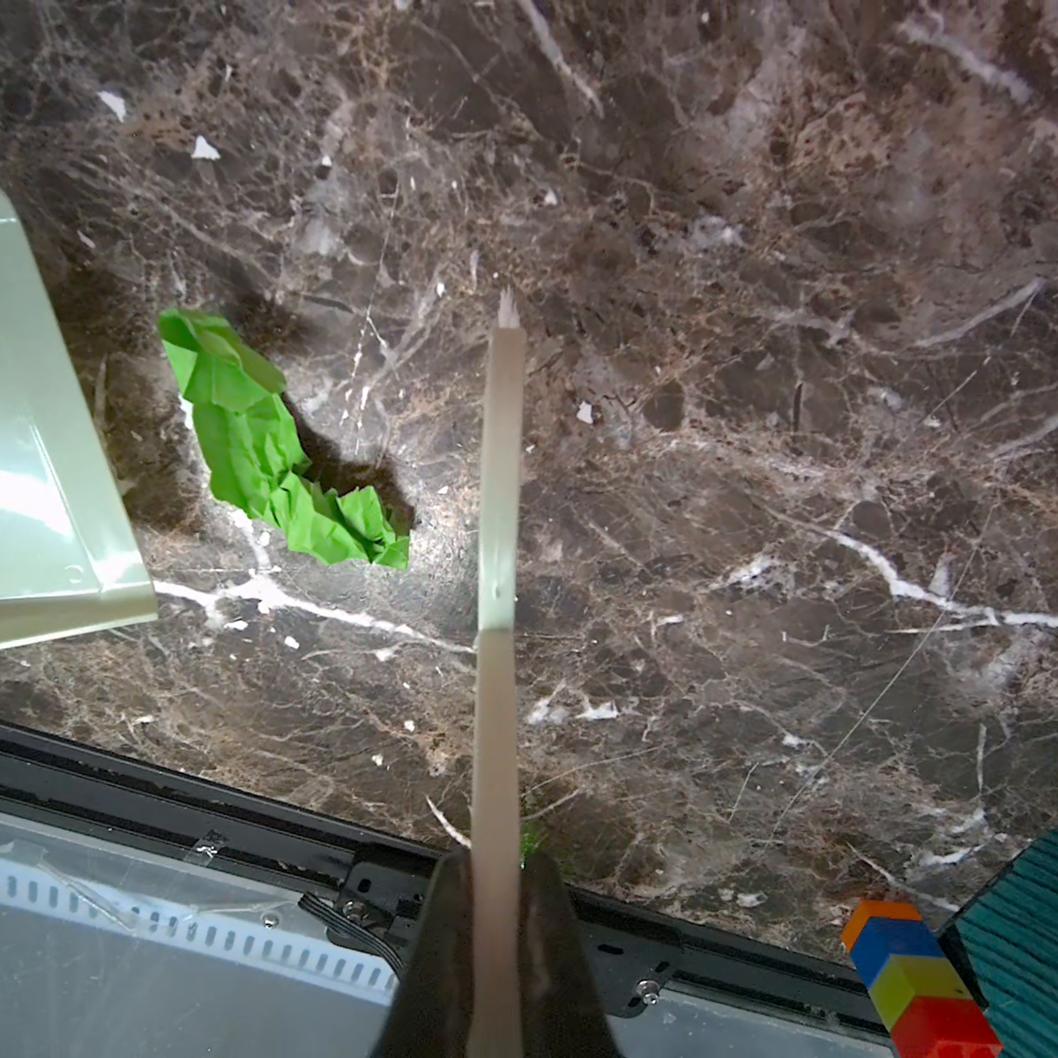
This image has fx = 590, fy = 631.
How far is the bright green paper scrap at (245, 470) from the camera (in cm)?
20.6
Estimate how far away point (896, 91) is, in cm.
18.3
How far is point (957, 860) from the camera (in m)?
0.322
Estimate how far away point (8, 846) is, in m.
0.312
